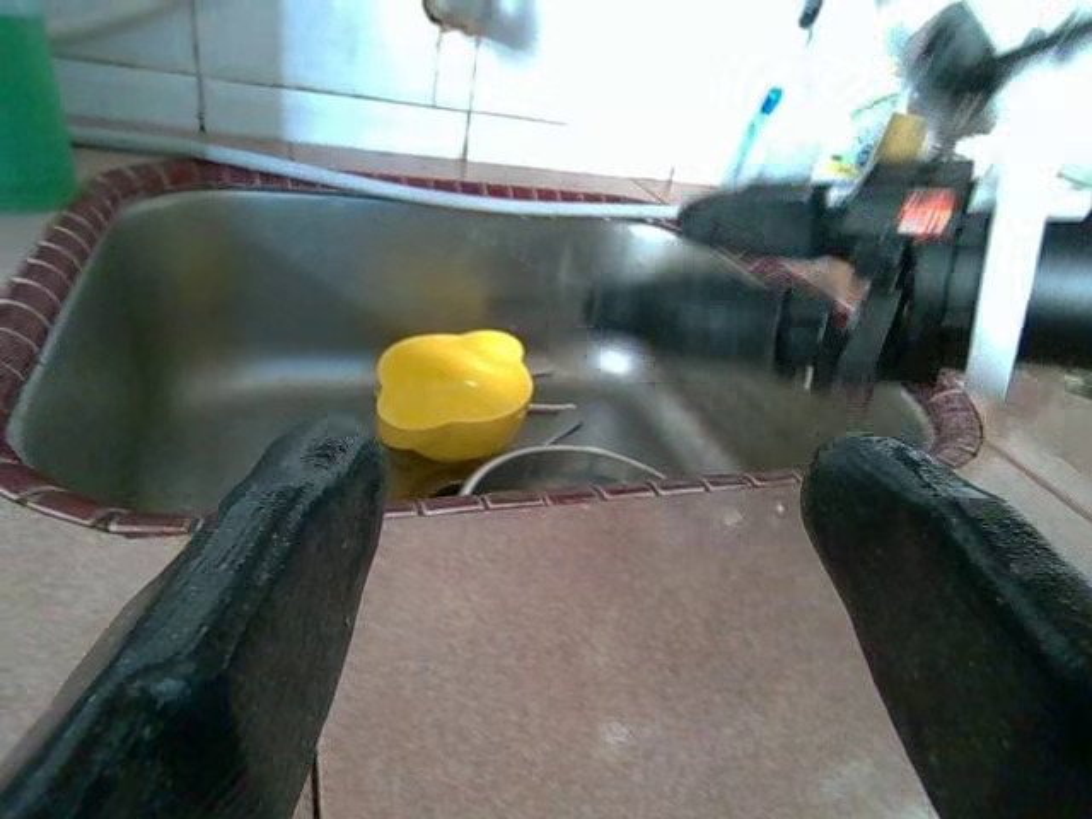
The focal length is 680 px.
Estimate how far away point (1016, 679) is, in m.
0.06
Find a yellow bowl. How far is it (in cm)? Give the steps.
Position in the image: (454, 389)
Edge pixels: (377, 403), (533, 391)
Apparent span = sqrt((533 - 377)^2 + (403 - 391)^2) = 156 px
Actual span ≈ 10.7 cm
Depth = focal length * actual span / apparent span = 680 * 10.7 / 156 = 46.6 cm
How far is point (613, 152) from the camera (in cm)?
58.9
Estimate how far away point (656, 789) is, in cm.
14.2
